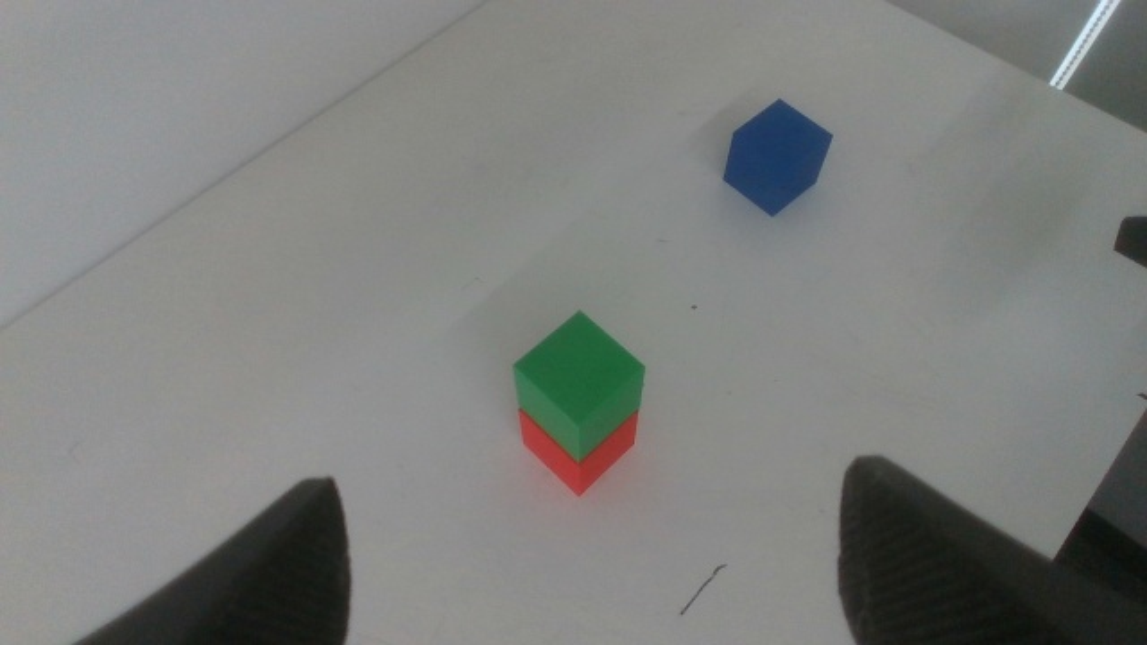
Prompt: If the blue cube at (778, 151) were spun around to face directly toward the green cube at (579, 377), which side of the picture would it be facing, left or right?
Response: left

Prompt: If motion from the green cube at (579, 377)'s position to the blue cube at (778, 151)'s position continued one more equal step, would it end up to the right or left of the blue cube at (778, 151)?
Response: right

